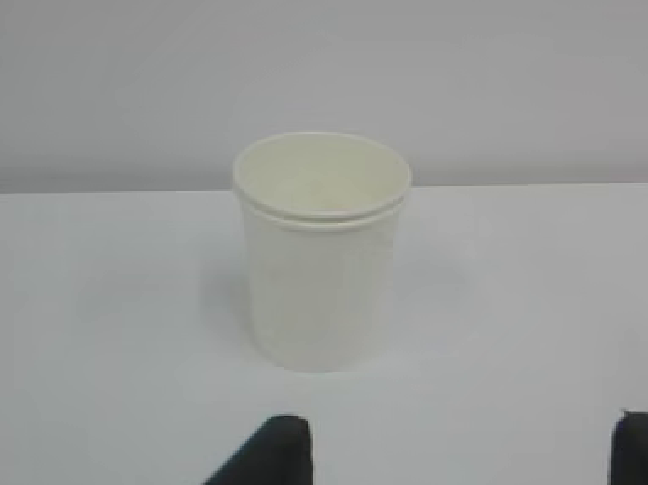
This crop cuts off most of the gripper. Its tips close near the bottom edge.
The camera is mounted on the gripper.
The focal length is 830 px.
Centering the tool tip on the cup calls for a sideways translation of 0.051 m left.
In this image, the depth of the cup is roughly 0.316 m.
